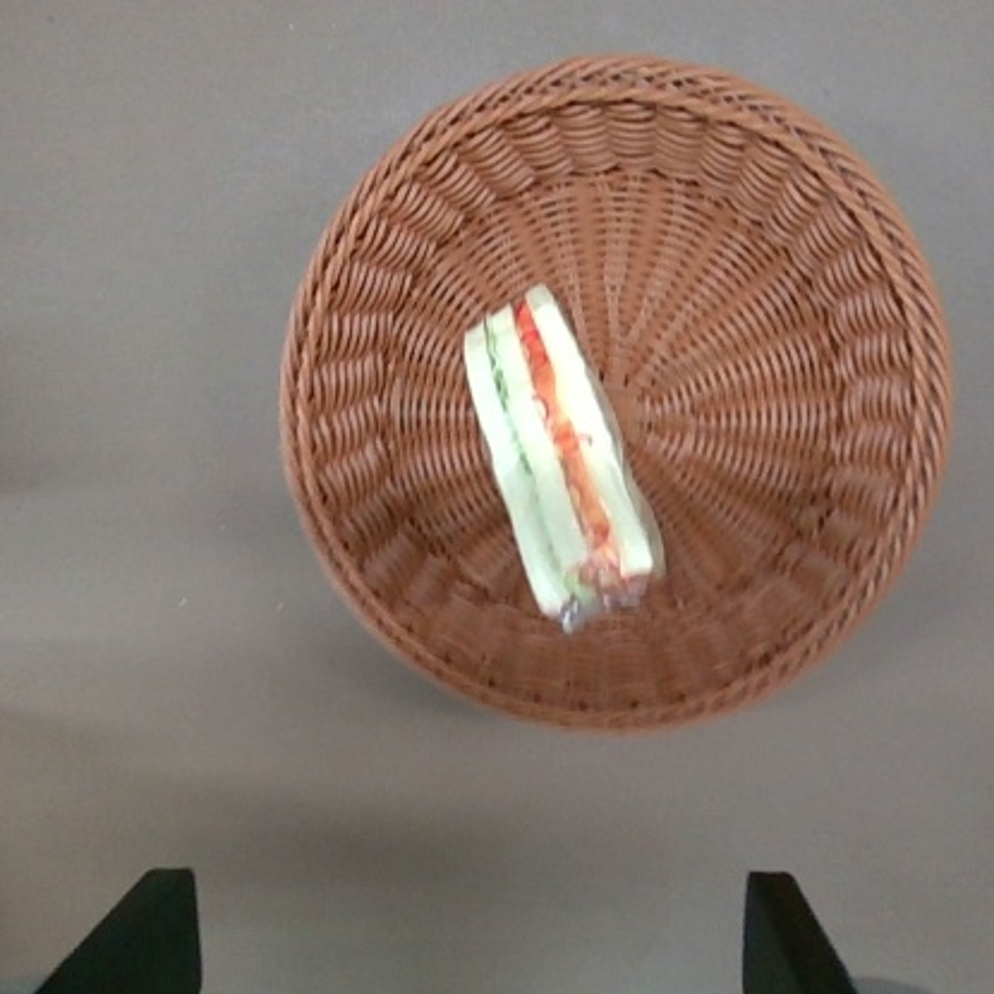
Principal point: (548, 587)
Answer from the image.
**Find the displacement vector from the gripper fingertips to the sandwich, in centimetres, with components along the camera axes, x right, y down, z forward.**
(1.7, -10.5, 20.5)

